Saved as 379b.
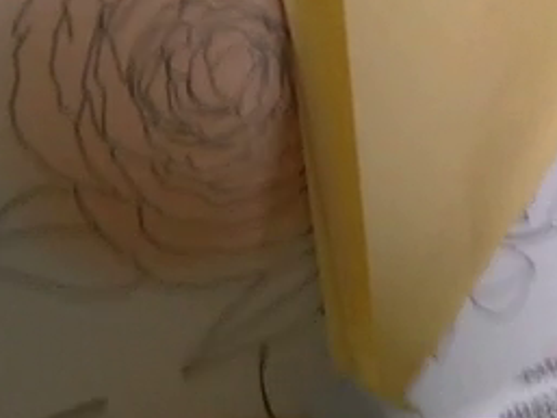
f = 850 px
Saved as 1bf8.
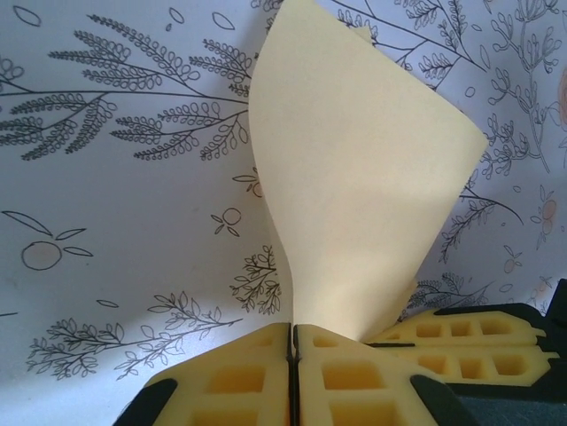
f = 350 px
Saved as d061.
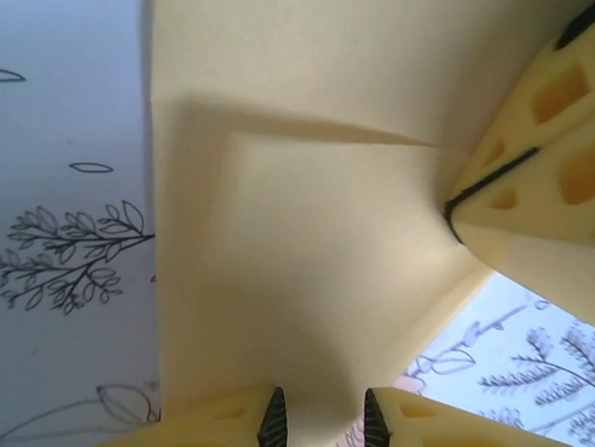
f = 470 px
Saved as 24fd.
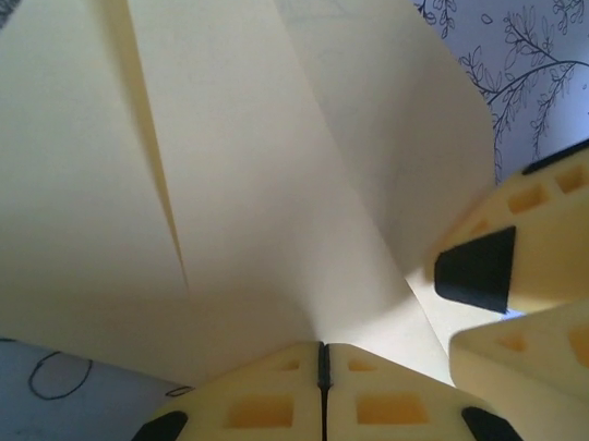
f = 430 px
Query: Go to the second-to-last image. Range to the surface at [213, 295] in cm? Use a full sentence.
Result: Along the camera's viewing axis, the surface at [213, 295] is 8.5 cm out.
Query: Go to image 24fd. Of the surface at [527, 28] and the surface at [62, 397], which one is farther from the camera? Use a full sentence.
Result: Of the surface at [62, 397] and the surface at [527, 28], the one sitting further away is the surface at [527, 28].
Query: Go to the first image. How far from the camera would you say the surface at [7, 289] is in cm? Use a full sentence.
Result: The surface at [7, 289] lies at roughly 7.9 cm from the camera.
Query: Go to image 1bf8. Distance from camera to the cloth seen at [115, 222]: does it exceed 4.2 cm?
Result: yes
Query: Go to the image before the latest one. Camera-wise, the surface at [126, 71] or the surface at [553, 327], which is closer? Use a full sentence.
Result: Comparing the surface at [126, 71] and the surface at [553, 327], the smaller distance from the camera belongs to the surface at [126, 71].
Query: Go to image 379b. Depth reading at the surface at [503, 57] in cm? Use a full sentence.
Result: Measured from the camera, the surface at [503, 57] is 8.3 cm away.
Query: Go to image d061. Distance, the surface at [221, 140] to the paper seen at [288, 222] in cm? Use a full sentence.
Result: The surface at [221, 140] and the paper seen at [288, 222] are 1.9 cm apart.
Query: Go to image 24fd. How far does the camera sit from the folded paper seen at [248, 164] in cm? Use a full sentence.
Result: The folded paper seen at [248, 164] lies at roughly 8.1 cm from the camera.
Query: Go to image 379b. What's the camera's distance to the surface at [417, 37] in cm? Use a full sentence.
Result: Along the camera's viewing axis, the surface at [417, 37] is 8.0 cm out.
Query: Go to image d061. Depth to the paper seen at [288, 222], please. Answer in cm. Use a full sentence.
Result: The camera is separated from the paper seen at [288, 222] by 8.7 cm.
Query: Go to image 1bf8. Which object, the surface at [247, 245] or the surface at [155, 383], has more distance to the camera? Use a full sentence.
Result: Depth comparison of the surface at [247, 245] and the surface at [155, 383]: the farther is the surface at [247, 245].
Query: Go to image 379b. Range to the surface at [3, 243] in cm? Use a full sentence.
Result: The range from the camera to the surface at [3, 243] is 7.7 cm.
